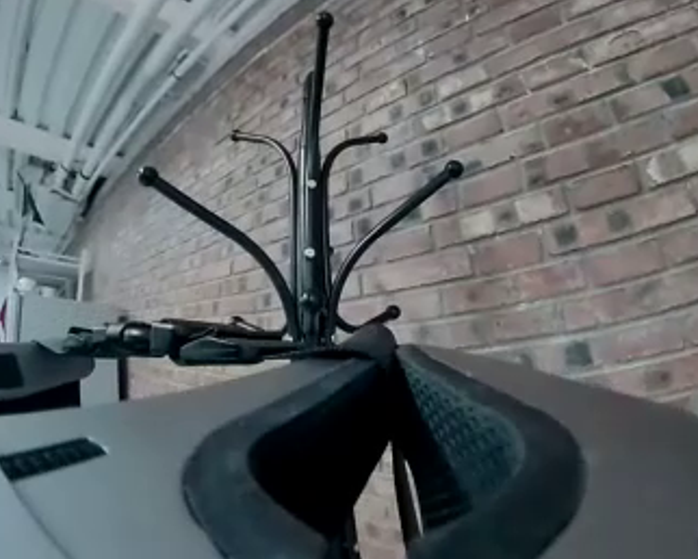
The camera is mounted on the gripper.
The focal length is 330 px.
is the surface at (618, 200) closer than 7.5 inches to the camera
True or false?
False

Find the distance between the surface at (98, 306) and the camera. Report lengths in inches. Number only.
60.6

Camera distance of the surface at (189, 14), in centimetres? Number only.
93.9

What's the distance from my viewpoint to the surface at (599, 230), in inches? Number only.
15.6

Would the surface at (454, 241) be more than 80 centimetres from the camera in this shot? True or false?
False

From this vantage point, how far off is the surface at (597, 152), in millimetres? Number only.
389

